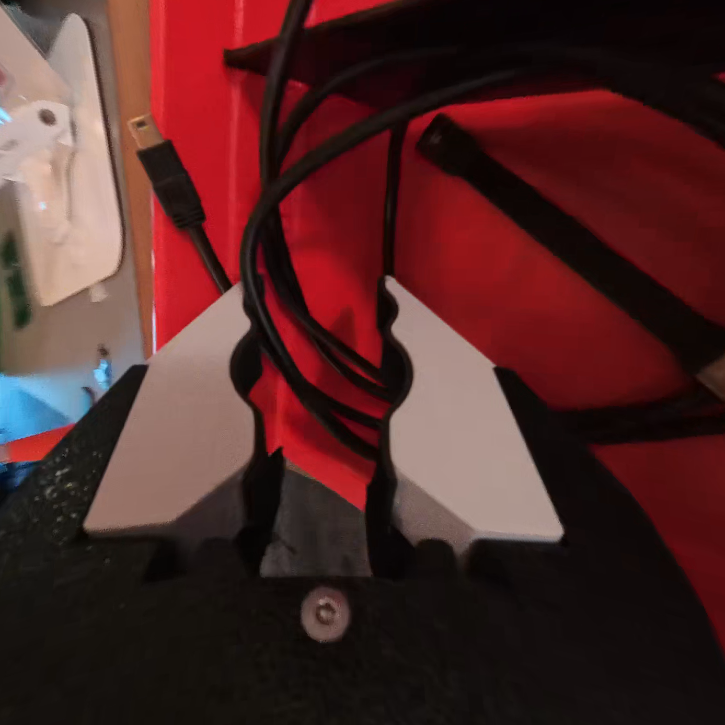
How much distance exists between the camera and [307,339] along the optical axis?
171 millimetres

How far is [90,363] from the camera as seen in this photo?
0.323 meters

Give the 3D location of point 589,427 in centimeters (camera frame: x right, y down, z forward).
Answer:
(7.4, 2.0, 15.1)

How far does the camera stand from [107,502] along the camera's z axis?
0.210 feet

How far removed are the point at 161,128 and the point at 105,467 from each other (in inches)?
3.96

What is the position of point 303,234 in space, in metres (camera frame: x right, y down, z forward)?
(-0.024, -0.051, 0.158)

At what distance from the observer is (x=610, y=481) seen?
76 millimetres

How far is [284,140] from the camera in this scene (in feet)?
0.372

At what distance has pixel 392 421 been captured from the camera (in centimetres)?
8.3

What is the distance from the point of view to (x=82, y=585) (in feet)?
0.181

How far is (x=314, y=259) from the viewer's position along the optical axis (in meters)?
0.166

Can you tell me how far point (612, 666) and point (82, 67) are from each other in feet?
1.147

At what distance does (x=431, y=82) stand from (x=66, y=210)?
0.298 metres

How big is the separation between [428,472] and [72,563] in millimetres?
54

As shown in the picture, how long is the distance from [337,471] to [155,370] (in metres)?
0.102

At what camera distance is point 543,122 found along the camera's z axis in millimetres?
141

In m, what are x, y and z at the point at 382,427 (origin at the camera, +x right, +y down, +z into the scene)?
(0.003, 0.012, 0.081)
